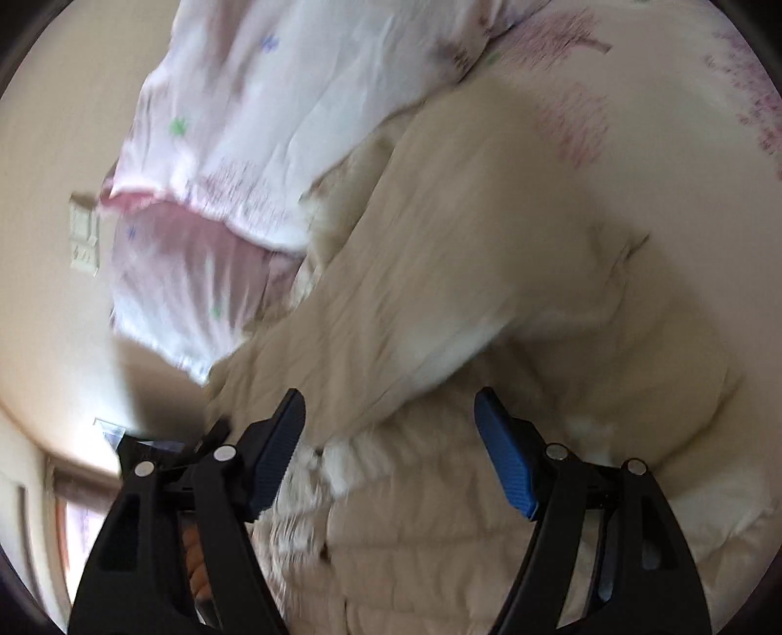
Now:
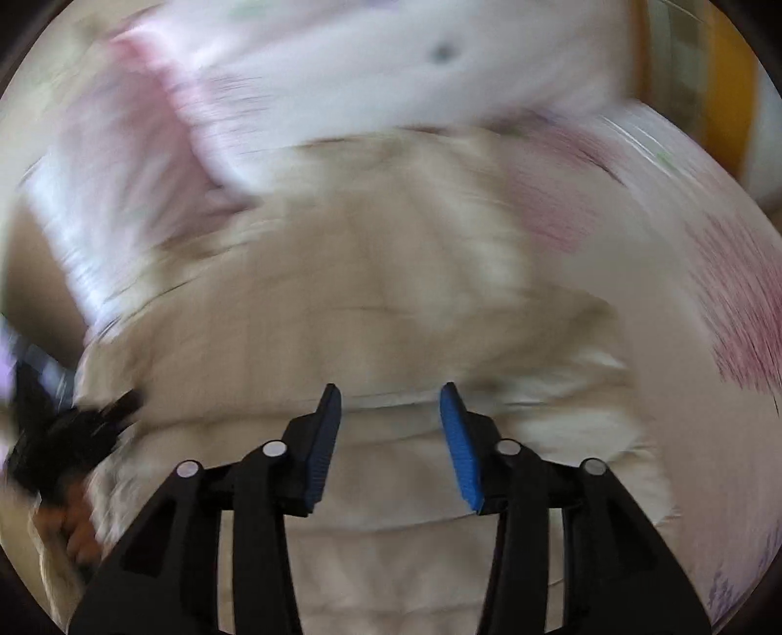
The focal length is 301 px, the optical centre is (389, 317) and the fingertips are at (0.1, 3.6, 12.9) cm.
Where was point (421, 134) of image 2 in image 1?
[403, 116]
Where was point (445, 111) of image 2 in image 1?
[401, 89]
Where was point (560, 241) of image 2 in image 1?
[584, 152]
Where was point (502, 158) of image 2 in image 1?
[491, 93]
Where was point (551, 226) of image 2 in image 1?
[568, 140]
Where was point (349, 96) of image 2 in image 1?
[311, 133]
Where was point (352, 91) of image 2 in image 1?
[310, 128]
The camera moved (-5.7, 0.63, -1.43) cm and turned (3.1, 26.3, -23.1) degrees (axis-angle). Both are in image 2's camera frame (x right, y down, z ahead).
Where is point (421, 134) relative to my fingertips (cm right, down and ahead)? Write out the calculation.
Match in image 1: (403, 116)
Lens distortion: too large to triangulate
Estimated depth ≈ 24.2 cm
Right of the camera ≈ 3.0 cm
Down from the camera ≈ -17.2 cm
From the fingertips = (right, down, depth) − fingertips = (3.0, -17.2, 24.2) − (0.1, 3.6, 12.9) = (2.9, -20.8, 11.3) cm
Would the fingertips close on that exact spot? no
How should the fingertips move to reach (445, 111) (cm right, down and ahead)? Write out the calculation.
Match in image 1: (401, 89)
Lens distortion: too large to triangulate
Estimated depth ≈ 23.5 cm
Right of the camera ≈ 5.4 cm
Down from the camera ≈ -19.9 cm
From the fingertips = (right, down, depth) − fingertips = (5.4, -19.9, 23.5) − (0.1, 3.6, 12.9) = (5.3, -23.5, 10.6) cm
Would the fingertips close on that exact spot? no
